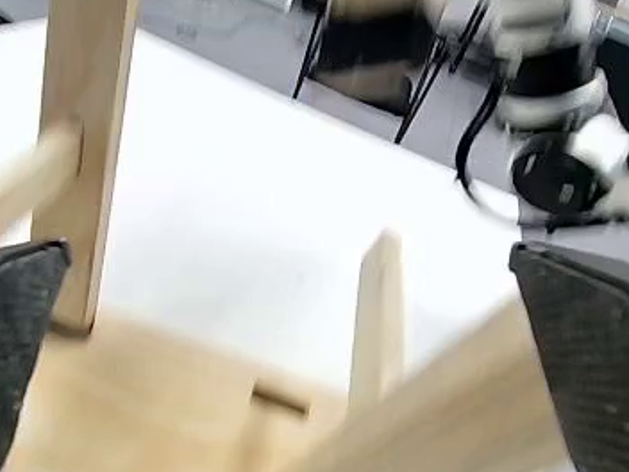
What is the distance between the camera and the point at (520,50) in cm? 36.9 cm.
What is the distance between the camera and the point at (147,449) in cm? 27.2 cm.
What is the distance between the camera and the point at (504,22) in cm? 35.5 cm.
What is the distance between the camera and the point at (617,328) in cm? 7.1 cm.
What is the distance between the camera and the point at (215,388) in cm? 31.4 cm.
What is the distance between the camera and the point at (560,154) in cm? 40.9 cm.
